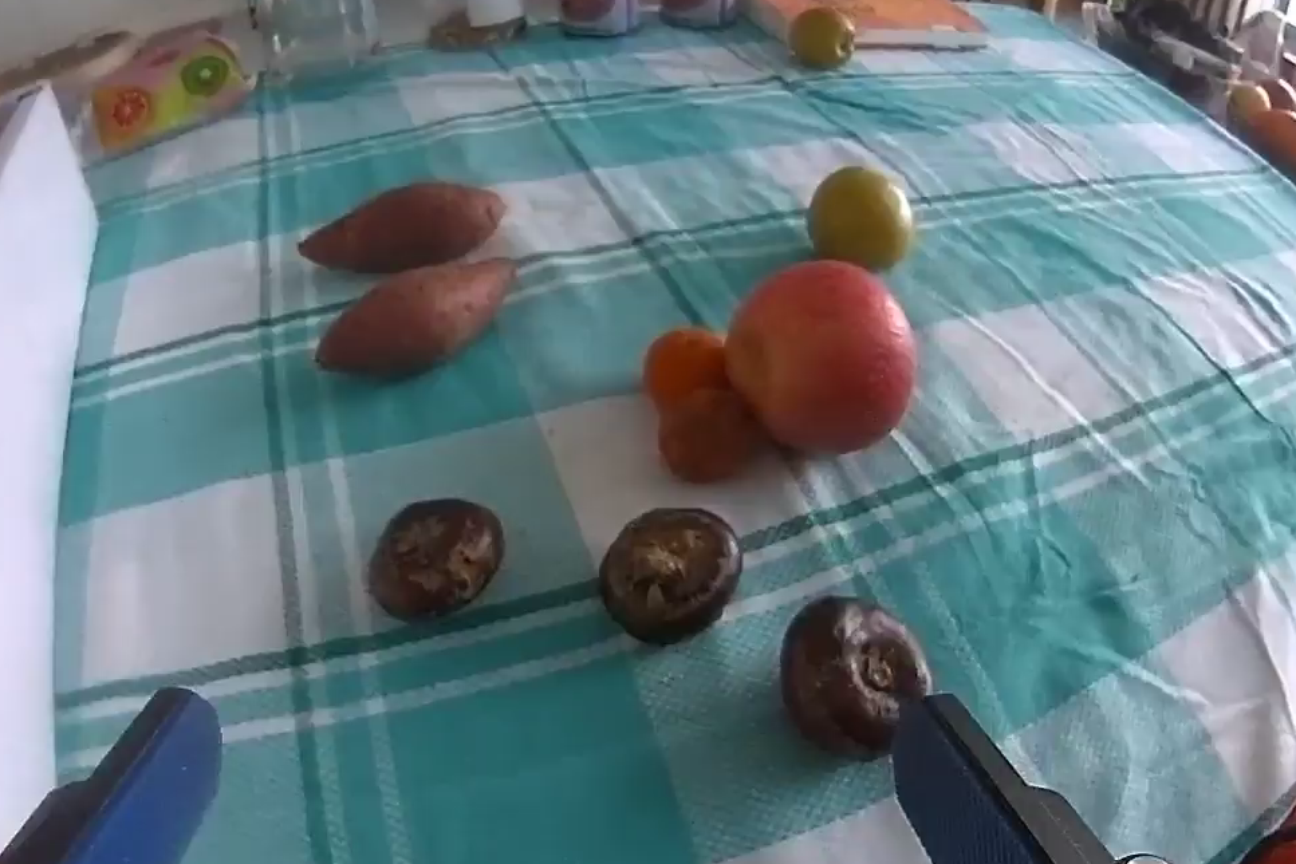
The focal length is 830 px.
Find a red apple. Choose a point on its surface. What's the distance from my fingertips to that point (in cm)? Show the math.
Where the fingertips would meet: at (550, 678), depth ≈ 13.1 cm
Red apple: at (826, 358), depth ≈ 25.0 cm
Forward = object depth - fingertip depth = 25.0 - 13.1 = 11.9 cm
Right of the fingertips ≈ 8.7 cm
Down from the fingertips ≈ -6.8 cm
Straight-line distance = sqrt(forward^2 + right^2 + down^2) = sqrt(11.9^2 + 8.7^2 + (-6.8)^2) = 16.2 cm
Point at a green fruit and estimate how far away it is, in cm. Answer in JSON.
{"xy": [863, 213], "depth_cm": 34.3}
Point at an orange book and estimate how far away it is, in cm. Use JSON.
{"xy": [893, 7], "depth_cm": 59.1}
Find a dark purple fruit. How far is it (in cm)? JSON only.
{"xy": [847, 666], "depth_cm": 20.6}
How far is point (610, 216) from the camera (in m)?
0.41
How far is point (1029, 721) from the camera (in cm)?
21.6
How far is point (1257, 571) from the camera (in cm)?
23.8
